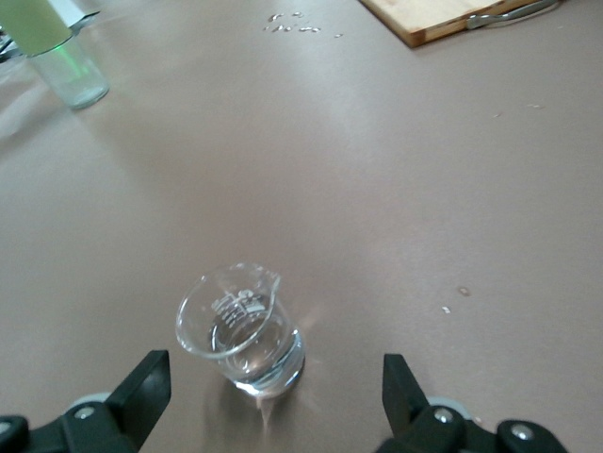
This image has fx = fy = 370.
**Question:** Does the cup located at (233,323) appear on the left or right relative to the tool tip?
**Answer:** left

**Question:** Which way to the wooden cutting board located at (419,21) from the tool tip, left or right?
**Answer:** right

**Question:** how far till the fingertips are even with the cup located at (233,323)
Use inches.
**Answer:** ~1.4 in

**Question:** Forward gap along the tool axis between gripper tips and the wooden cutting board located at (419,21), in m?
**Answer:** ~0.266 m

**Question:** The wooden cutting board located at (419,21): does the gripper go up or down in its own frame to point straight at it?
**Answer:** up

